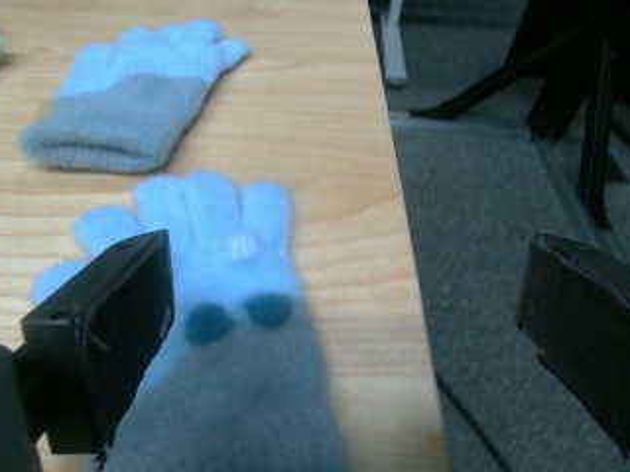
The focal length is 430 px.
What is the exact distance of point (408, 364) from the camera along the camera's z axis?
0.424 feet

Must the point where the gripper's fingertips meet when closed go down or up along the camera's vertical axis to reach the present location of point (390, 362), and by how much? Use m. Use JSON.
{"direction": "down", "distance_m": 0.032}

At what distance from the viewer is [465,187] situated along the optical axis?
1.08m

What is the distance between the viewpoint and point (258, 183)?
166mm

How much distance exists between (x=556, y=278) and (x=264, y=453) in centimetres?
7.2

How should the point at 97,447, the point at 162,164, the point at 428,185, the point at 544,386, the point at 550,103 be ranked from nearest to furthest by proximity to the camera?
the point at 97,447, the point at 162,164, the point at 544,386, the point at 428,185, the point at 550,103

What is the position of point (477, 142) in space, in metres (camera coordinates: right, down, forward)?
(0.453, -0.262, 1.208)

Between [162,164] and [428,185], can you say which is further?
[428,185]

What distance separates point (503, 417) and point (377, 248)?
70.9cm

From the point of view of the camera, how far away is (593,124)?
1020mm

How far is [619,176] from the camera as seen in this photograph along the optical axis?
113.7 cm

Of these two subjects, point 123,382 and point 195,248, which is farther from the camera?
point 195,248

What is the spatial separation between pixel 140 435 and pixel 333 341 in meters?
0.06

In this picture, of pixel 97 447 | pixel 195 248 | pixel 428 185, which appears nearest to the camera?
pixel 97 447

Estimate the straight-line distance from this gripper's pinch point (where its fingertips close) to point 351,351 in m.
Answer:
0.03

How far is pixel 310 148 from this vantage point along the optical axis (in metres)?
0.19

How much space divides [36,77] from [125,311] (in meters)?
0.21

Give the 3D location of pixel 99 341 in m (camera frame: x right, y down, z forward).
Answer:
(-0.032, 0.016, 0.062)

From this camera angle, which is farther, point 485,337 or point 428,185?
point 428,185

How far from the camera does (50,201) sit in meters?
0.16

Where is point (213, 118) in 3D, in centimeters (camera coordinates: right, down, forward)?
(-4.8, -5.6, 20.2)

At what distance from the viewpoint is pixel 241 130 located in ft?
0.65

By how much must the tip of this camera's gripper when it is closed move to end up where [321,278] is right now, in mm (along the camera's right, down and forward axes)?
(-3, 8, 35)

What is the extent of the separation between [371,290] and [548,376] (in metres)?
0.79

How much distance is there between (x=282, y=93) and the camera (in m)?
0.22

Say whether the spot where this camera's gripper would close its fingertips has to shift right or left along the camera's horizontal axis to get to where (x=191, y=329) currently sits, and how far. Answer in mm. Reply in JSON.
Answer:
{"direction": "left", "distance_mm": 40}

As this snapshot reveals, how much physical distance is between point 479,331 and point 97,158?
2.627 feet
